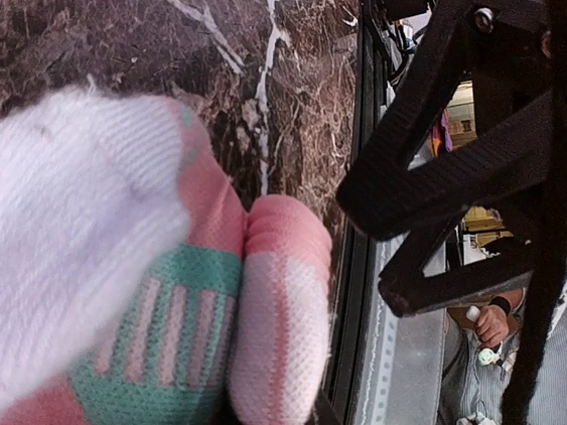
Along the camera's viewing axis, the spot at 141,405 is 6 cm out.
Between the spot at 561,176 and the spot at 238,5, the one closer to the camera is the spot at 561,176.
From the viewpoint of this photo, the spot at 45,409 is 5 cm away.
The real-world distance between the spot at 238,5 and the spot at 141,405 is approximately 15 cm.
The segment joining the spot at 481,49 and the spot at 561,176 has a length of 4 cm.
